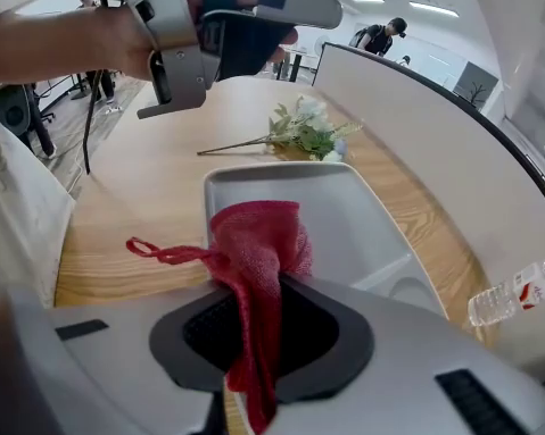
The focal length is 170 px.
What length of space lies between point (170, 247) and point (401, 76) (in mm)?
763

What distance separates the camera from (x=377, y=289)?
136 millimetres

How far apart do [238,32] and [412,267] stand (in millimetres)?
285

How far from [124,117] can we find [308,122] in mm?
491

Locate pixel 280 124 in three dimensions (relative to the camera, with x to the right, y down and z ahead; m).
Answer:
(0.019, -0.206, 0.346)

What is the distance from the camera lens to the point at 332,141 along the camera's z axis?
0.322 m

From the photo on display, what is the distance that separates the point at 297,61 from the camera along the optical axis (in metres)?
2.749

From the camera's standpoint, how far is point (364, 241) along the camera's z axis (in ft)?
0.552

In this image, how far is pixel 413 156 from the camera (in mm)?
441

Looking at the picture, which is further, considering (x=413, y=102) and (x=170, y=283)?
(x=413, y=102)

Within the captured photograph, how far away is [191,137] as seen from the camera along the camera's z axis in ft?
1.086

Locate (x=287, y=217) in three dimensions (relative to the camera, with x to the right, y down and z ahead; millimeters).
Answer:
(9, 0, 108)

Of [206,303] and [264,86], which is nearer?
[206,303]

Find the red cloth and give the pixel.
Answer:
[255,244]

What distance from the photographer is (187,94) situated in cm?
10.6

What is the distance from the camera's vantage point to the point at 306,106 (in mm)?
310

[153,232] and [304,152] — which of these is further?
[304,152]

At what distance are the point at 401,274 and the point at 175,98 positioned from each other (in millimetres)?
259
